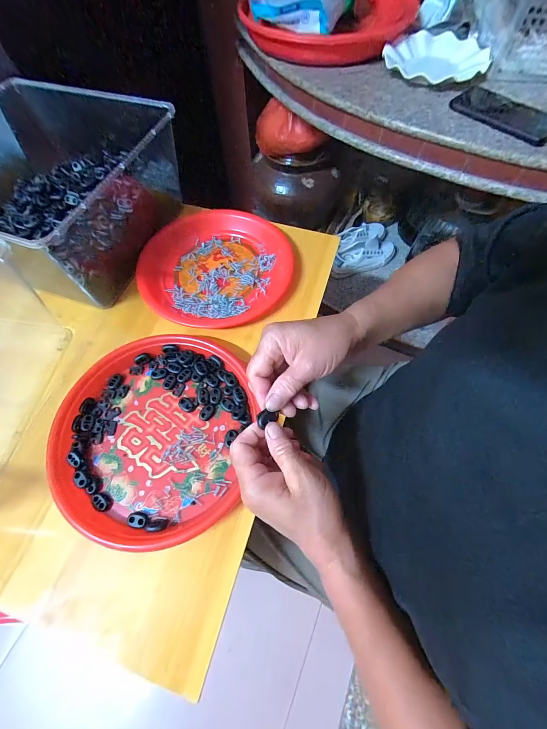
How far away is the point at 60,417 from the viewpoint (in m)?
0.359

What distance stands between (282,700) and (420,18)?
1493 mm

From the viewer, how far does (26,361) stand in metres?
0.416

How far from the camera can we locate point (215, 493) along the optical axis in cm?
32.9

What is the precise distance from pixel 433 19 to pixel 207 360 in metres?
0.865

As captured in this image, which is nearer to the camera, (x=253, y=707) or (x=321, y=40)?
(x=321, y=40)

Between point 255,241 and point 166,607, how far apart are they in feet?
1.625

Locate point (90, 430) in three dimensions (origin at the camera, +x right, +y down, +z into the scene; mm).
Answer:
(-219, 79, 359)

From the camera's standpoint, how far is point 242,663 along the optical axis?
2.352ft

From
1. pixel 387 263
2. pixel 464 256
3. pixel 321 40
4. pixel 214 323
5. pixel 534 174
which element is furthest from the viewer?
pixel 387 263

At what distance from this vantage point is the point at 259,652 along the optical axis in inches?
28.93

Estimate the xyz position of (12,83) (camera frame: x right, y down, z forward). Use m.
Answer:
(-0.410, -0.443, 0.471)

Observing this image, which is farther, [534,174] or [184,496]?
[534,174]

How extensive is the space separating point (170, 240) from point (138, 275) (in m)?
0.091

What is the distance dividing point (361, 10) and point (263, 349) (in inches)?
31.64

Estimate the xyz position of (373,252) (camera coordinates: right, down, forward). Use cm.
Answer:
(33.0, -37.0, 98.5)

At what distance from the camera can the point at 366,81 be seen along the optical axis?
56.8 cm

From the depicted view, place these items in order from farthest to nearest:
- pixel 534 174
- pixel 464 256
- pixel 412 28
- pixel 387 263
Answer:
pixel 387 263, pixel 412 28, pixel 534 174, pixel 464 256

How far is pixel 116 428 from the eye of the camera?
0.365 meters

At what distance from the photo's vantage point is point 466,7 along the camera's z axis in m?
0.613

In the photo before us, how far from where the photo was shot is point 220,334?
0.424m

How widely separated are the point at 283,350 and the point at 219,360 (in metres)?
0.147

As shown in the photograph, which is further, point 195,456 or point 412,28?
point 412,28
